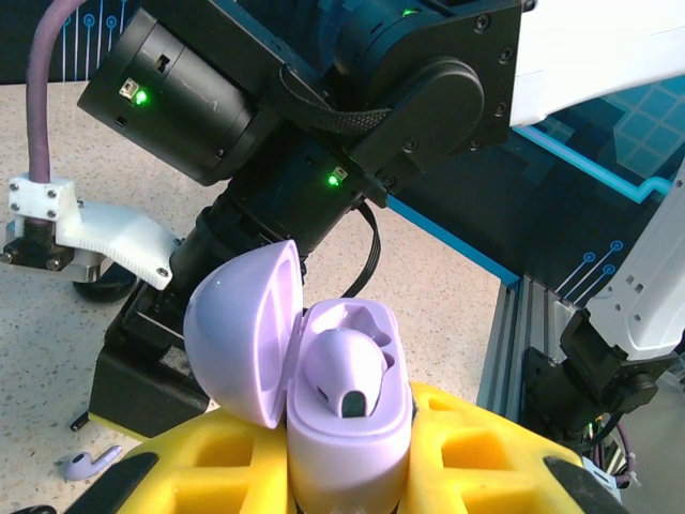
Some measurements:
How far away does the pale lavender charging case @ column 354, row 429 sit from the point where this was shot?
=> Around 0.061 m.
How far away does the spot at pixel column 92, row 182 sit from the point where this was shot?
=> Around 0.465 m.
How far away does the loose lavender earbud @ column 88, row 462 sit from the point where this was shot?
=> Around 0.262 m.
